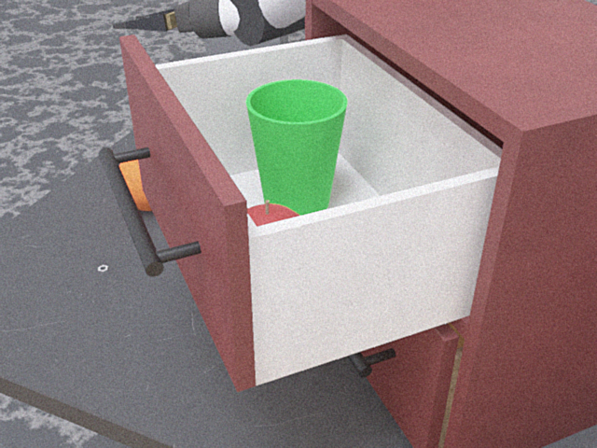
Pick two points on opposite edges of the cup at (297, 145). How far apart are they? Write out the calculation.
True size ≈ 6.5 cm
Opposite edges: (253, 138), (337, 153)
Apparent size = sqrt((337 - 253)^2 + (153 - 138)^2) = 85 px
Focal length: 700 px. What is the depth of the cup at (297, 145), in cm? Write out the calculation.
Distance = focal length * true size / apparent size = 700 * 6.5 / 85 = 53.5 cm
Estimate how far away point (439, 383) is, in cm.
50.4
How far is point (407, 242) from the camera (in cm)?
41.1
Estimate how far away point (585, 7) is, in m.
0.533
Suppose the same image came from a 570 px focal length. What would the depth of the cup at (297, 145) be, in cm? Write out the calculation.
Distance = focal length * true size / apparent size = 570 * 6.5 / 85 = 43.6 cm
